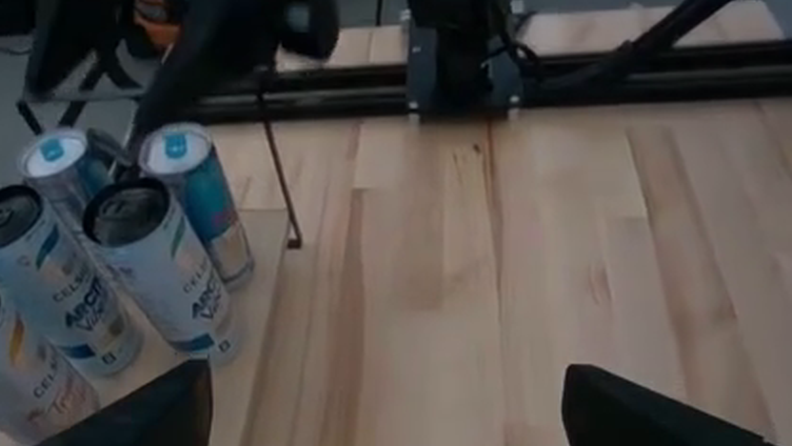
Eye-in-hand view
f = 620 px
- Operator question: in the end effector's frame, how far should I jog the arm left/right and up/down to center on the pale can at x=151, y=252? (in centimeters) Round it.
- Move the gripper 12 centimeters to the left and 5 centimeters down.
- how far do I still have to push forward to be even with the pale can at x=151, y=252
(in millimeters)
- 244 millimeters.
